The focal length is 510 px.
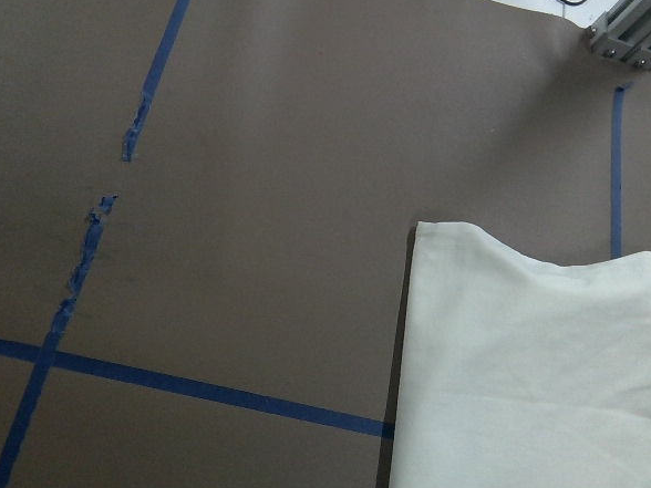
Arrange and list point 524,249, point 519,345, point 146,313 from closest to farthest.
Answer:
point 146,313, point 519,345, point 524,249

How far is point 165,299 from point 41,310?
0.077 metres

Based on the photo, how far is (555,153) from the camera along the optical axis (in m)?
0.446

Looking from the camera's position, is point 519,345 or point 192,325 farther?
point 519,345

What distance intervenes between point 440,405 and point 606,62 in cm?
36.8

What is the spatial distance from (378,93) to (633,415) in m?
0.318

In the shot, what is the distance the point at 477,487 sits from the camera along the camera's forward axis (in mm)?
343

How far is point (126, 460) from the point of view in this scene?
0.311 meters

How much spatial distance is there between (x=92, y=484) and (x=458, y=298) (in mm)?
271

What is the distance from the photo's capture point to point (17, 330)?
1.060ft

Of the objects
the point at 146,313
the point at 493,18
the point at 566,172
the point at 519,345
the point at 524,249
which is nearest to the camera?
the point at 146,313

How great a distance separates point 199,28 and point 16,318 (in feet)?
0.852

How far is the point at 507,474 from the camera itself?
0.349m

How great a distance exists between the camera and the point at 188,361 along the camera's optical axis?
0.336 meters

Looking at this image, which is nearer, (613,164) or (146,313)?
(146,313)

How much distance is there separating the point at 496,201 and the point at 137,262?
279 mm

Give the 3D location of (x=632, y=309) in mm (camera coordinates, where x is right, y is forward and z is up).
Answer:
(246, 412, -52)

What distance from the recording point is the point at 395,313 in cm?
37.3

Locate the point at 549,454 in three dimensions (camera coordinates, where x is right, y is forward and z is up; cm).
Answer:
(15.7, 36.0, -14.8)

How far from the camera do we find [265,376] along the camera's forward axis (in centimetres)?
34.1

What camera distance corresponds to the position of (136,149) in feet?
1.235

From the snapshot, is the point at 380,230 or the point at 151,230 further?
the point at 380,230

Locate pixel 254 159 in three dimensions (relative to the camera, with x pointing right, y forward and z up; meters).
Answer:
(-0.054, 0.391, 0.064)
